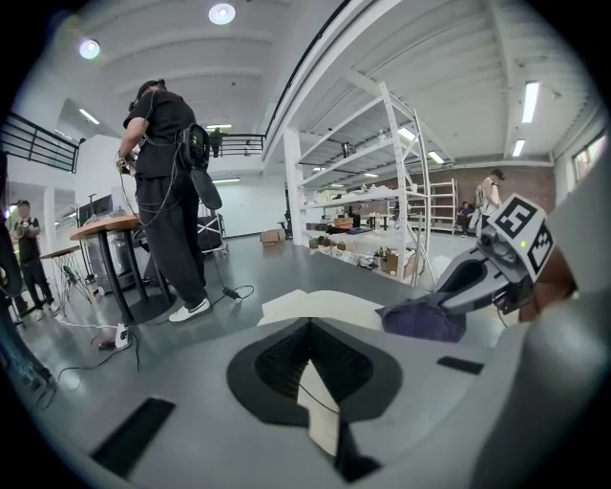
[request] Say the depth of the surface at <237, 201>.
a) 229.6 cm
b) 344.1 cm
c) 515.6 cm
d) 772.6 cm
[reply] c
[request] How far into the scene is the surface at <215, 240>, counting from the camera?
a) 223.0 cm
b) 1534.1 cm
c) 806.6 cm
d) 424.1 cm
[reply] a
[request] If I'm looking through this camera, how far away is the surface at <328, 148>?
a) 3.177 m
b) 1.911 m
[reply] b
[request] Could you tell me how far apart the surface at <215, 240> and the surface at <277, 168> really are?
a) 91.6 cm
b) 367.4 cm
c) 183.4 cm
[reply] b
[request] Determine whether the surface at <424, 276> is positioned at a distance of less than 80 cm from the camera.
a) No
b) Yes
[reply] a
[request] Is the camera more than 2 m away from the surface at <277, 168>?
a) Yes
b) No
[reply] a
